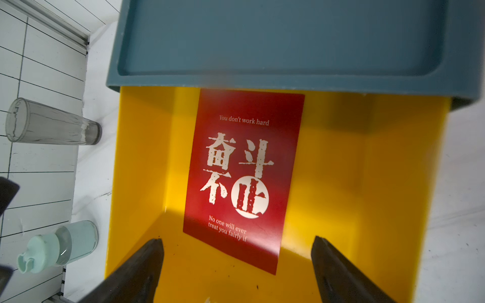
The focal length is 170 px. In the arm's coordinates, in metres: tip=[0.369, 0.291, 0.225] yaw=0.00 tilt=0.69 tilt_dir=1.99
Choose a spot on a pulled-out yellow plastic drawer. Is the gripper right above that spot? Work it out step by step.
Pulled-out yellow plastic drawer: pixel (136, 170)
Going straight down, the gripper lands at: (258, 224)
Offset right in the picture ≈ -0.106 m
Offset up in the picture ≈ 0.043 m
Picture right, in the arm's axes = (cos(yaw), sin(yaw)) = (cos(0.00), sin(0.00)) = (1.000, 0.000)
Picture up, in the arm's axes = (-sin(yaw), cos(yaw)) = (0.000, 1.000)
Move = offset right * picture right + offset up * picture up = -0.106 * (1.000, 0.000) + 0.043 * (0.000, 1.000) = (-0.106, 0.043) m
Target = tip + move = (0.369, 0.291) + (-0.106, 0.043) = (0.263, 0.334) m
Distance to move = sqrt((-0.106)^2 + 0.043^2) = 0.114 m
Lined up (within 0.02 m)? 0.114 >= 0.02, so no
